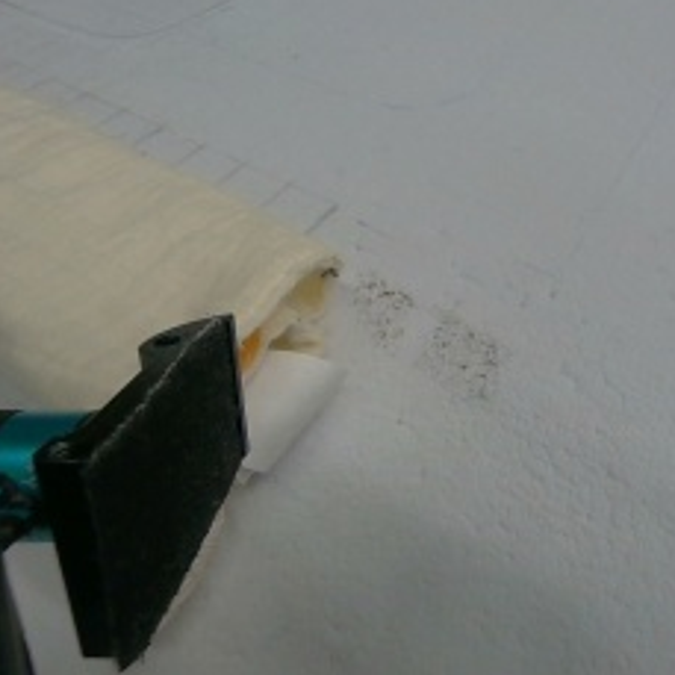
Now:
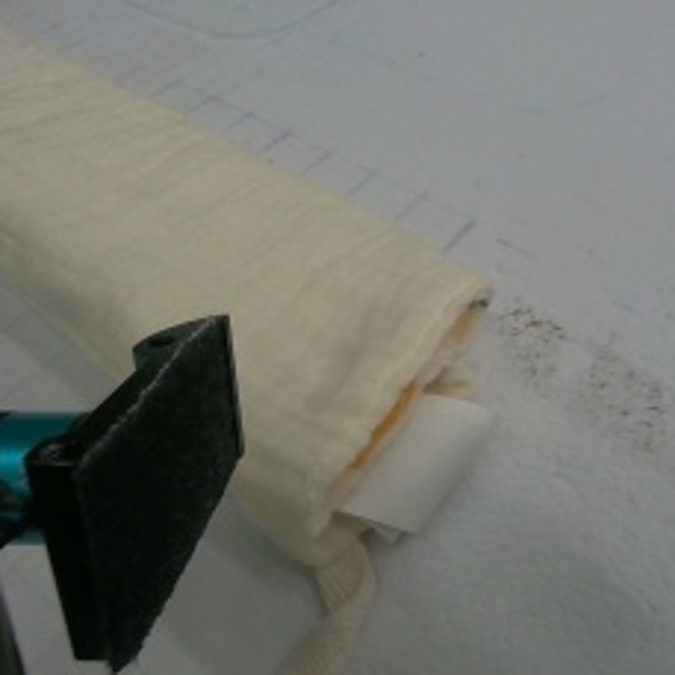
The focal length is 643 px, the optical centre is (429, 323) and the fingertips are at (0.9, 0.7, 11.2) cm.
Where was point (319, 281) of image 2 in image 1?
[174, 253]
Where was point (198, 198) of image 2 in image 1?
[59, 181]
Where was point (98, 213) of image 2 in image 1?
out of view
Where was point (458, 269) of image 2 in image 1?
[305, 241]
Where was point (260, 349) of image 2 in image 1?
[113, 312]
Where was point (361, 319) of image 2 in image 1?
[210, 284]
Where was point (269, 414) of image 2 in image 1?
[117, 366]
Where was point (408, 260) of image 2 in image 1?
[258, 233]
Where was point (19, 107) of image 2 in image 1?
out of view
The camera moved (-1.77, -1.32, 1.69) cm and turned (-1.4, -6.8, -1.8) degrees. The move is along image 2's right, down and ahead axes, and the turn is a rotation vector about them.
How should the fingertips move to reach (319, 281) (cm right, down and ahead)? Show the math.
In image 1: (174, 253)
Lens distortion: small
Corrected for the turn = (174, 253) rotated by (1.4, 6.8, 1.8) degrees = (261, 233)
Parallax in x = 261 - 319 = -58 px
Pixels from centre = 261 - 429 = -168 px
Depth = (focal length * move right - pixels from centre * move ahead) / parallax = (643 * (-1.77) - (-168) * 1.69) / (-58) = (-1138.11 - (-283.92)) / (-58) = -854.19 / (-58) = 14.7 cm
Right of the camera = (x - centre x) * depth / focal length = (319 - 429) * 14.7 / 643 = -2.5 cm
Down from the camera = (y - centre y) * depth / focal length = (281 - 323) * 14.7 / 643 = -1.0 cm
Offset = (right, down, depth) - fingertips = (-2.5, -1.0, 14.7) - (0.9, 0.7, 11.2) = (-3.4, -1.7, 3.5) cm
If I closed now, would that point be between the fingertips? no
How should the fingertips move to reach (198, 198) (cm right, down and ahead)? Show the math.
In image 1: (59, 181)
Lens distortion: small
Corrected for the turn = (59, 181) rotated by (1.4, 6.8, 1.8) degrees = (157, 163)
Parallax in x = 157 - 198 = -41 px
Pixels from centre = 157 - 429 = -272 px
Depth = (focal length * move right - pixels from centre * move ahead) / parallax = (643 * (-1.77) - (-272) * 1.69) / (-41) = (-1138.11 - (-459.68)) / (-41) = -678.43 / (-41) = 16.5 cm
Right of the camera = (x - centre x) * depth / focal length = (198 - 429) * 16.5 / 643 = -5.9 cm
Down from the camera = (y - centre y) * depth / focal length = (198 - 323) * 16.5 / 643 = -3.2 cm
Offset = (right, down, depth) - fingertips = (-5.9, -3.2, 16.5) - (0.9, 0.7, 11.2) = (-6.8, -3.9, 5.3) cm
If I closed now, would that point be between the fingertips? no
